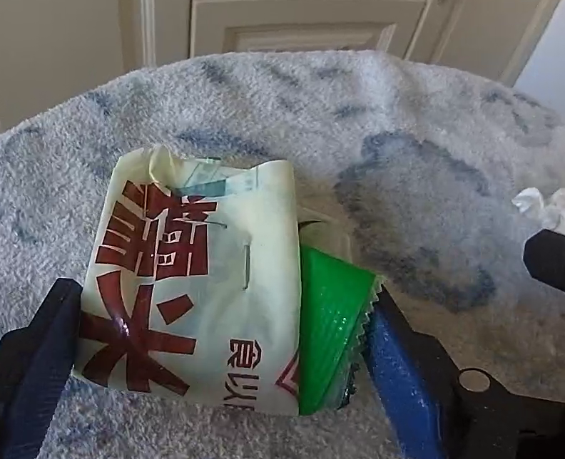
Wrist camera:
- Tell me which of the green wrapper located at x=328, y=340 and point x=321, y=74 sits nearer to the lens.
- the green wrapper located at x=328, y=340
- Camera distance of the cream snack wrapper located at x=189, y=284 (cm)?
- 10.3 cm
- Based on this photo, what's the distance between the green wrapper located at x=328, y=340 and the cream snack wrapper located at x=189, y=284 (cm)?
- 3.5 cm
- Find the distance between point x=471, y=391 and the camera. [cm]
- 7.7 cm
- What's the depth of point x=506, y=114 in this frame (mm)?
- 185 mm
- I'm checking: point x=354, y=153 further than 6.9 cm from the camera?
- yes
